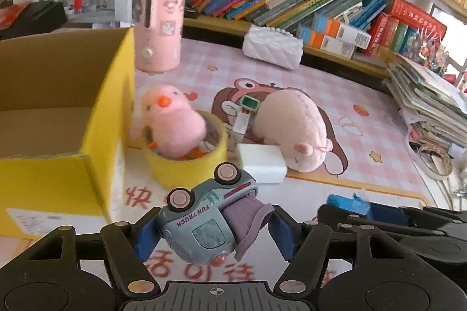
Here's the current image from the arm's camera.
The width of the white block is 5.3 centimetres.
The real-world distance between the pink plush pig located at (293,125) and the pink chick located at (172,122) is approximately 13.2 centimetres.
Measured from the camera, the closer of the white quilted pouch and the open yellow cardboard box is the open yellow cardboard box.
Looking through the camera, the green cap is about 32.1 centimetres away.
In camera coordinates, the yellow tape roll has a depth of 22.9 centimetres.
The pink chick lies at roughly 23.2 centimetres from the camera.
